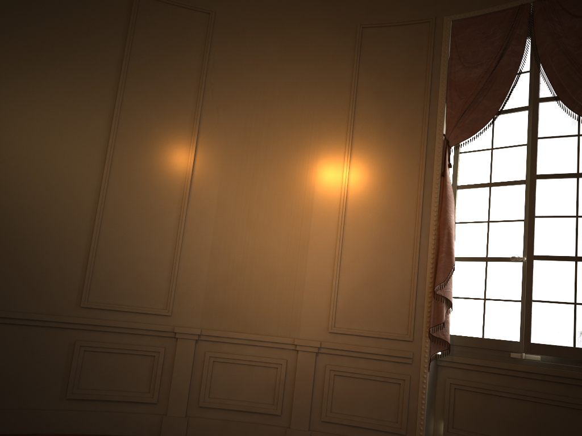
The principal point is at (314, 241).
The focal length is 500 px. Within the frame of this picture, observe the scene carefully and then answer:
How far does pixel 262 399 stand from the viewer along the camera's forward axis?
4182mm

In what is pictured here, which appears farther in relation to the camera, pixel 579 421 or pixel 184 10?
pixel 184 10

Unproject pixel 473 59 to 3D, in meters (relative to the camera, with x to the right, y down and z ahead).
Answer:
(1.32, -1.51, 4.18)

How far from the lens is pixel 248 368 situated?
13.9 feet

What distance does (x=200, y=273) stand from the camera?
4.32 m

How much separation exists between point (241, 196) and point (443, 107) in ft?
6.19

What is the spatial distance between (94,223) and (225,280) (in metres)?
1.17

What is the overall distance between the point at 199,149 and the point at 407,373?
2.60 meters

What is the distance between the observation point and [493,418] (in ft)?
12.5

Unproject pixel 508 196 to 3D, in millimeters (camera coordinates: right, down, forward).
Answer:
(1560, -357, 4038)

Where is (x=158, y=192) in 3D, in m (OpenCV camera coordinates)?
(-1.34, -0.42, 4.34)

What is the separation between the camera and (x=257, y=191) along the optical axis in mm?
4465

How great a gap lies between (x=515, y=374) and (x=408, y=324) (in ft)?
2.82

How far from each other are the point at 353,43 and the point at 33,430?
415 cm

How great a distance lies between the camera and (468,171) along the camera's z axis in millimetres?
4292

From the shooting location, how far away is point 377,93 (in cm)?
448

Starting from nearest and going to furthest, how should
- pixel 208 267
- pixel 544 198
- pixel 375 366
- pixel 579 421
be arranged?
1. pixel 579 421
2. pixel 544 198
3. pixel 375 366
4. pixel 208 267

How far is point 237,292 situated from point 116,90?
6.62 ft

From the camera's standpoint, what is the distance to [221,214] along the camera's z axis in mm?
4411

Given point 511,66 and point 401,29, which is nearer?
point 511,66

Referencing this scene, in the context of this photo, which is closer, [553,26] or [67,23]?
[553,26]

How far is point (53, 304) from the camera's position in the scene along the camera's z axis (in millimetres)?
3955

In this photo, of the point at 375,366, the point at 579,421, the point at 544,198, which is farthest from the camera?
the point at 375,366
